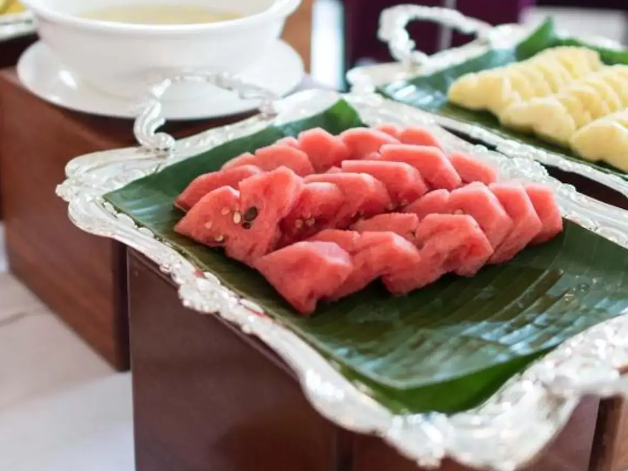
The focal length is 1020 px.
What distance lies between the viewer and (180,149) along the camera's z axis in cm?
61

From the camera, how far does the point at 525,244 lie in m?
0.56

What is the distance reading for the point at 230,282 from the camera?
20.2 inches

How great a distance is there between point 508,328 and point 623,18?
2756mm

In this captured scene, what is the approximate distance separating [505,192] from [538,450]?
184 millimetres

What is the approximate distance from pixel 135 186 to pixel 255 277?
10 cm

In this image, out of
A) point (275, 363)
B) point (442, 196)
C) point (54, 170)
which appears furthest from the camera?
point (54, 170)

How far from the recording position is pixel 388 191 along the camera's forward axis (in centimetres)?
56

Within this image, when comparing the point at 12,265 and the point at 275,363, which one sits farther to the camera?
the point at 12,265

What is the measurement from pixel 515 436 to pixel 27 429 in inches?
14.2

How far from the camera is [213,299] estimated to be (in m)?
0.48

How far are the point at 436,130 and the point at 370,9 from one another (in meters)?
1.39

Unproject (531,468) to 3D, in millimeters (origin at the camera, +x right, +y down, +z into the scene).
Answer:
(112, 120, 556)

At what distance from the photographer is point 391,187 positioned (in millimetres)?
563

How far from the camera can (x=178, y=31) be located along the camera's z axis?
0.67 meters

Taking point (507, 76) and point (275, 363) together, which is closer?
point (275, 363)

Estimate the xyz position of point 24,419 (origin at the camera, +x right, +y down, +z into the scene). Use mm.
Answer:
(-188, 118, 664)

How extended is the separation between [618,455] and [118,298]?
0.33 m

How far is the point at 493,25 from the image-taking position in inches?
73.5

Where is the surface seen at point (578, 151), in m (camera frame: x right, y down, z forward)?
(0.17, -0.06, 0.68)

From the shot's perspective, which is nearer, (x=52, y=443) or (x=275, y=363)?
(x=275, y=363)

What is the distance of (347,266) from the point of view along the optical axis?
500mm

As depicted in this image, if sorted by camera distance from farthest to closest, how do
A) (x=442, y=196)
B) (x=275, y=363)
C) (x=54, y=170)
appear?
(x=54, y=170) > (x=442, y=196) > (x=275, y=363)
